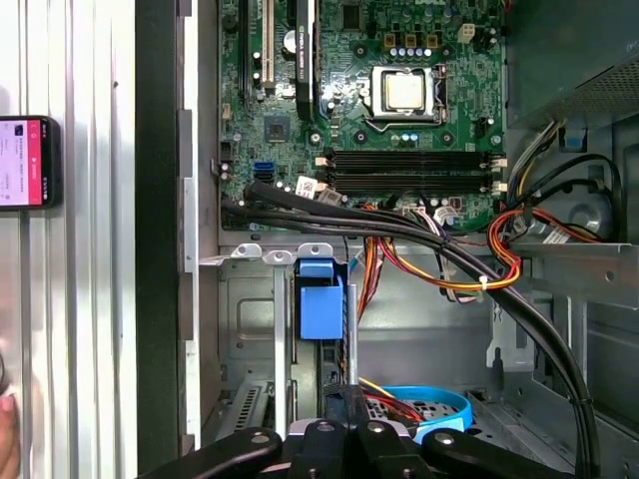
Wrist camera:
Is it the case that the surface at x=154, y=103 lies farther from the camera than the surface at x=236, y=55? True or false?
false
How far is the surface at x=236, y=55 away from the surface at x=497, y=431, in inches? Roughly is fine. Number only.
14
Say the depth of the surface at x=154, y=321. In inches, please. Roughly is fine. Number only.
7
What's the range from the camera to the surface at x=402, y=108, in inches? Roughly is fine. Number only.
13
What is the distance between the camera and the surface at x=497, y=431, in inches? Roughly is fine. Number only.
11
